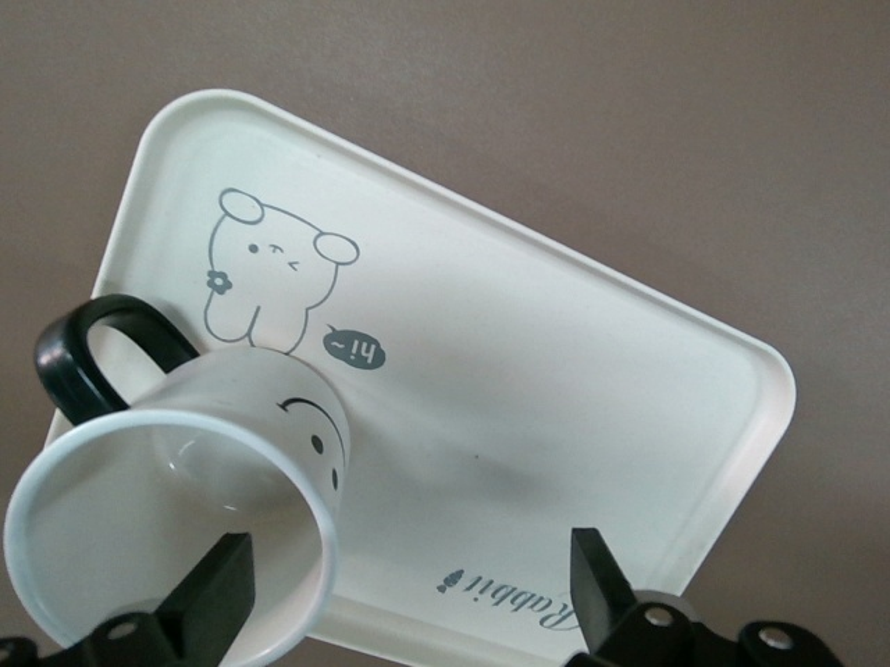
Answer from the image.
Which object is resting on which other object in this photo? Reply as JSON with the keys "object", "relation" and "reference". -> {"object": "mug", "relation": "on", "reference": "tray"}
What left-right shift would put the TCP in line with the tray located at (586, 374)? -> Approximately 7.4 centimetres to the right.
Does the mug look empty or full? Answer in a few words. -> It looks empty
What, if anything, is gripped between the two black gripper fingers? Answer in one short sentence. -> Nothing is gripped between the two fingers.
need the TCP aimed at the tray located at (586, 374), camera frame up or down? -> It's up.
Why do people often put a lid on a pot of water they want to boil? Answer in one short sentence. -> The lid keeps heat in, so the water boils sooner.
